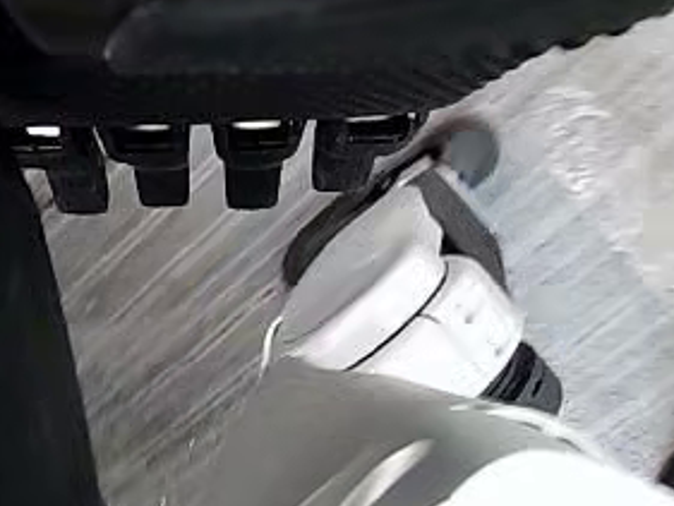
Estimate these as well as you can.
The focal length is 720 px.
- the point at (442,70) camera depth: 7 centimeters
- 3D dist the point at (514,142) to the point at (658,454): 27 centimeters
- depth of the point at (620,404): 63 centimeters
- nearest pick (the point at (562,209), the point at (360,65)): The point at (360,65)
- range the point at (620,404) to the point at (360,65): 62 centimeters
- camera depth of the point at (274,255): 66 centimeters
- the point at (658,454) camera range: 63 centimeters
